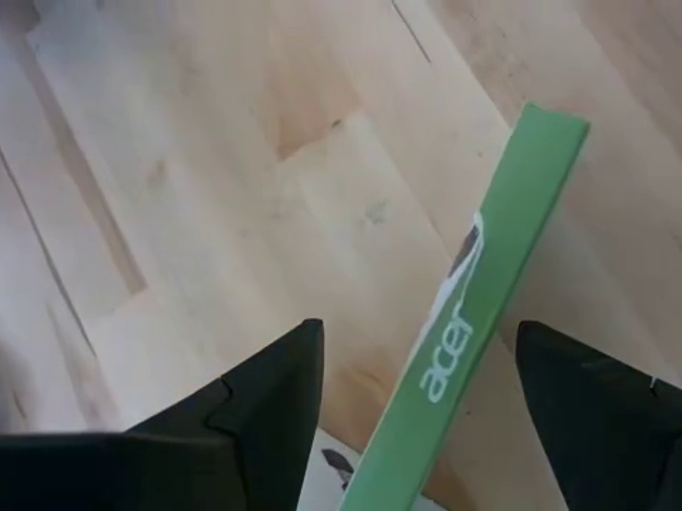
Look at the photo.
What's the extra depth of the spot at pixel (195, 129) beyond the spot at pixel (596, 131)? In m, please. Number only.
Answer:
0.055
Can you see whether the spot at pixel (607, 349) or the spot at pixel (94, 67) is farther from the camera?
Answer:
spot at pixel (94, 67)
The upright white-and-green box seen at (483, 304) closer than 0.2 m to the lens? Yes or no?
Answer:
Yes
